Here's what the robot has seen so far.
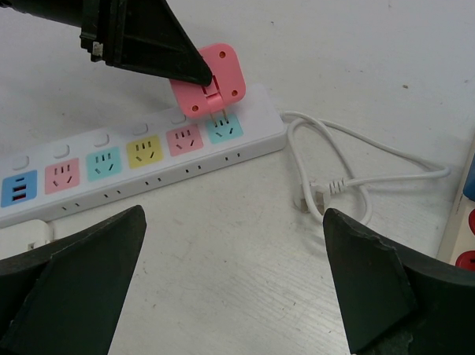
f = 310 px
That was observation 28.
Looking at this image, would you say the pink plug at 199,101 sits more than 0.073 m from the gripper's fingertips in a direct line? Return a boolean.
true
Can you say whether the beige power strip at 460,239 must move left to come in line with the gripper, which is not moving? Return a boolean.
true
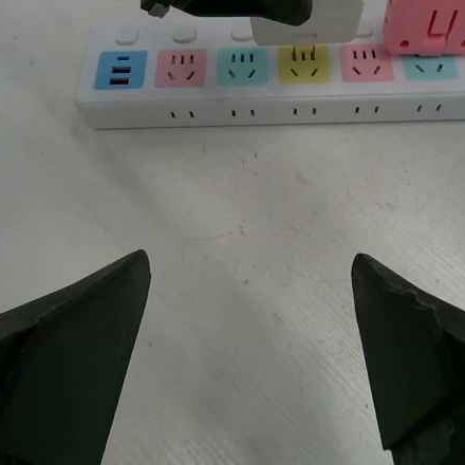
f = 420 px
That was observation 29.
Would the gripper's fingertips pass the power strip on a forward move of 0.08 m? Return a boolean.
false
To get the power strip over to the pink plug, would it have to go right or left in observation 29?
right
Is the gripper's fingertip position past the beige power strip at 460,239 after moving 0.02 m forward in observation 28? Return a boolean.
false
